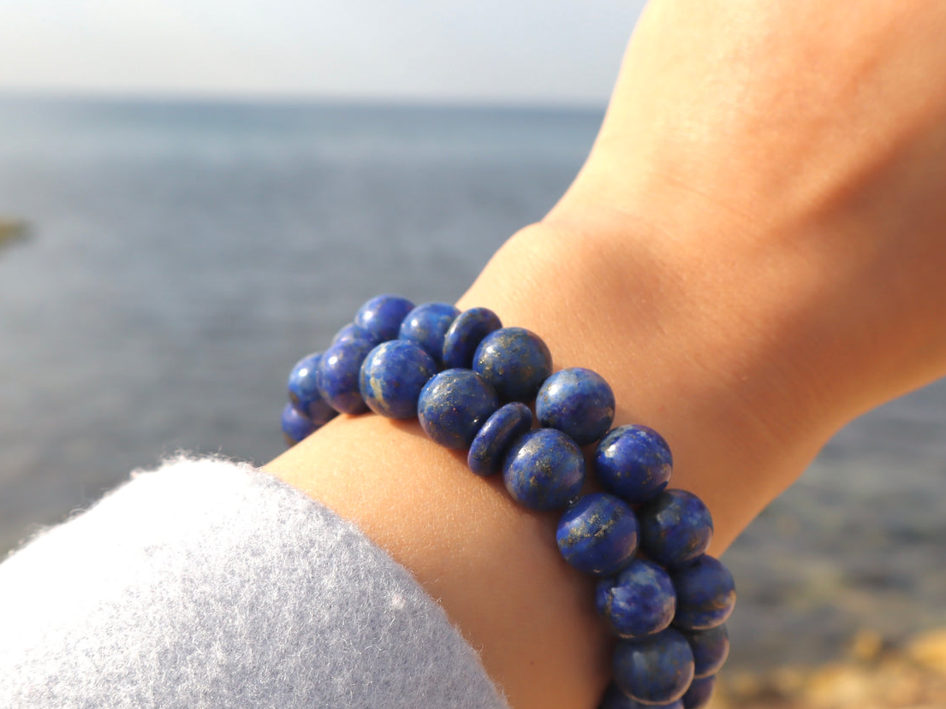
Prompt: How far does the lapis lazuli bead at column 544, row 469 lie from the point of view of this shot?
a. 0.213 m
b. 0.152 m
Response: b

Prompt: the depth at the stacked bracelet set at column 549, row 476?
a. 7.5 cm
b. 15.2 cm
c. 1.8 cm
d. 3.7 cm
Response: b

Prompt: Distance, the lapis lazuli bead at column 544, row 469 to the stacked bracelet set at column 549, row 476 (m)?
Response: 0.001 m

